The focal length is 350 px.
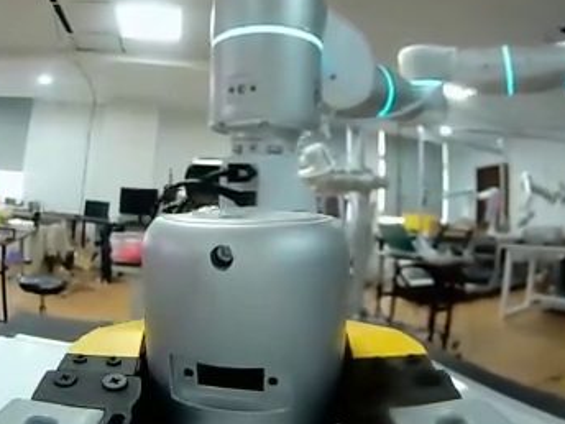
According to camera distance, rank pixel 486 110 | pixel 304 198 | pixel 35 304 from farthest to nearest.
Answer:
pixel 486 110
pixel 35 304
pixel 304 198

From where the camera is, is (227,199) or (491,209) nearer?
(227,199)

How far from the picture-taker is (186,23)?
2.771 metres

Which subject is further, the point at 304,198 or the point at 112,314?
the point at 112,314

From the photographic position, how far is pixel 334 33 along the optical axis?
1.034 feet

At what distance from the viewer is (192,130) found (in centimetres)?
472.8

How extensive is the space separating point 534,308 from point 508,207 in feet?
7.117

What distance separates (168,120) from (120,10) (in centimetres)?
227.4

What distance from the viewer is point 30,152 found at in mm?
3854

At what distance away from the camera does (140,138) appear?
4456 mm

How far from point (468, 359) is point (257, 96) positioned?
247.1 cm

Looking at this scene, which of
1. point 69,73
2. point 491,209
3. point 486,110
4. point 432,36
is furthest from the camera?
point 491,209

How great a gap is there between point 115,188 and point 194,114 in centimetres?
154.2

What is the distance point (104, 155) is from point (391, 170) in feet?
13.180

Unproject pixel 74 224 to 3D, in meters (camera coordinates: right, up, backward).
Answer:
(-2.758, -0.226, -4.068)

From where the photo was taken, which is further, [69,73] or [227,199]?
[69,73]

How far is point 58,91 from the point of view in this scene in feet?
12.683

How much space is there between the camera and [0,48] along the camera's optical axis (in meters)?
2.675

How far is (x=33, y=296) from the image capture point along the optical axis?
96.83 inches

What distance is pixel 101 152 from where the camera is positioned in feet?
13.964

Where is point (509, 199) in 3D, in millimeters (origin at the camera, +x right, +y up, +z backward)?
(3578, 93, -4625)

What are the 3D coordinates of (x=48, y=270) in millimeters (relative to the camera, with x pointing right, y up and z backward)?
(-2345, -660, -2929)

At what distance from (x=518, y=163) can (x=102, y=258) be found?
5894mm
